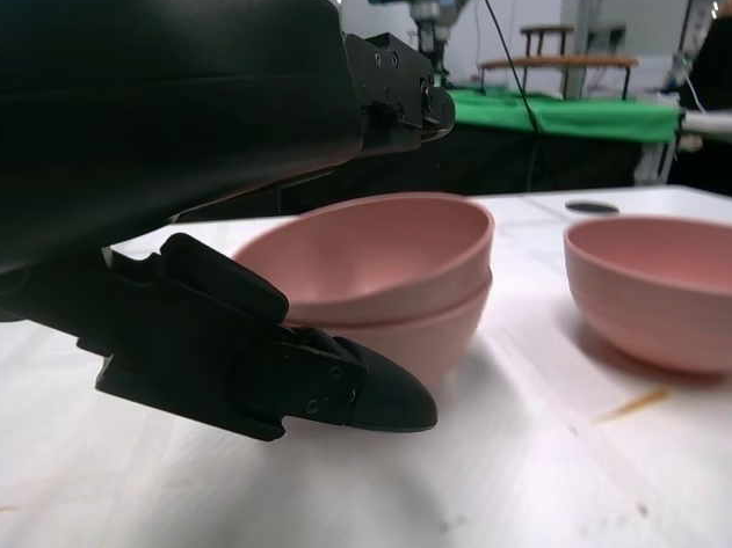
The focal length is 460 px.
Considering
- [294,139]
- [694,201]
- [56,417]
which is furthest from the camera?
[694,201]

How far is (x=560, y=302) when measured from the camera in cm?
30.8

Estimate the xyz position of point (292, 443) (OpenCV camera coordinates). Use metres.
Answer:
(-0.030, 0.070, 0.190)

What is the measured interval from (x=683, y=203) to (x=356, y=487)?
58.6 centimetres

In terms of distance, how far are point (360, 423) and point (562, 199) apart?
0.558 meters

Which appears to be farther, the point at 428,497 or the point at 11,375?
the point at 11,375

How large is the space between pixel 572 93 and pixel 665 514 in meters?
1.420

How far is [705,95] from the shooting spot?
139.0cm

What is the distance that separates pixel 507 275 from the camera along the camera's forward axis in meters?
0.355

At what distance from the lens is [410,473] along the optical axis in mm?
174

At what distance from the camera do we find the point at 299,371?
0.329 feet

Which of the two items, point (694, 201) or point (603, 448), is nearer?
point (603, 448)

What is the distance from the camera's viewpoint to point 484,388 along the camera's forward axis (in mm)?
222

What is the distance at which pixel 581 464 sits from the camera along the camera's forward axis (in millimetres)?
175

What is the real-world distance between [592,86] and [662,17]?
24.4 cm

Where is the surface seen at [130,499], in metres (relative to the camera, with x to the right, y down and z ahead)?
(-0.084, 0.081, 0.165)

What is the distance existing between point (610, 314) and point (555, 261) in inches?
6.63

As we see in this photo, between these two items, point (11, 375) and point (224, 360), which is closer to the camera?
point (224, 360)

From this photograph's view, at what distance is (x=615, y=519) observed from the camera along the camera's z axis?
0.151 m

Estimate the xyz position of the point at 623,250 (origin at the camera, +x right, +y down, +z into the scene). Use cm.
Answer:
(16.3, -1.5, 28.8)

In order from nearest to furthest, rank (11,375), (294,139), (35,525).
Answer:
(294,139)
(35,525)
(11,375)

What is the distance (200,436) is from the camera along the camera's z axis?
19.5 centimetres

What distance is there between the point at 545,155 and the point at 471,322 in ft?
2.772
